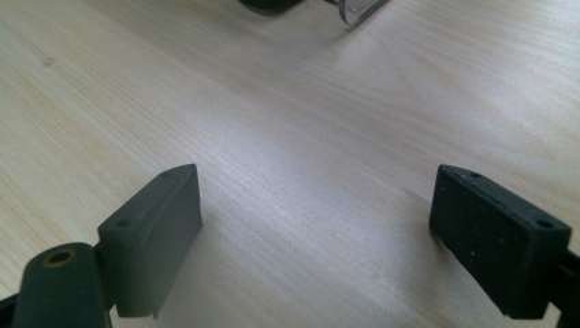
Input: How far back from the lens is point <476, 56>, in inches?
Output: It's 5.6 inches away.
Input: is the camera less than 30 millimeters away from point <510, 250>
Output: No.
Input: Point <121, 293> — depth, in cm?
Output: Roughly 6.1 centimeters.
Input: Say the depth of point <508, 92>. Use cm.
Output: Maybe 13.0 centimeters.
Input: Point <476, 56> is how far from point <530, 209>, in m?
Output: About 0.106 meters, straight-line.
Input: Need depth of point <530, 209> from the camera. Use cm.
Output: Close to 6.3 centimeters.
